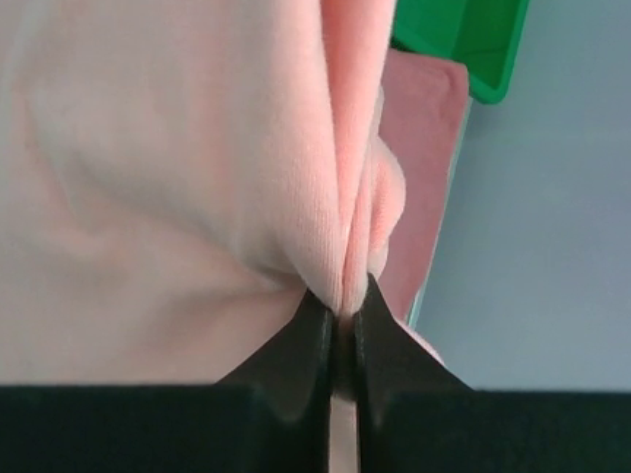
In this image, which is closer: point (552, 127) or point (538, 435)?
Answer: point (538, 435)
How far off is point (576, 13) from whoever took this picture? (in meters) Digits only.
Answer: 0.491
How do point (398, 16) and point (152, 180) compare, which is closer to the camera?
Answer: point (152, 180)
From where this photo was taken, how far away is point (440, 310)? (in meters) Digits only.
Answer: 0.544
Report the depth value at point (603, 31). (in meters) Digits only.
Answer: 0.468
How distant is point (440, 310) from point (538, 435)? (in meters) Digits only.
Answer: 0.526
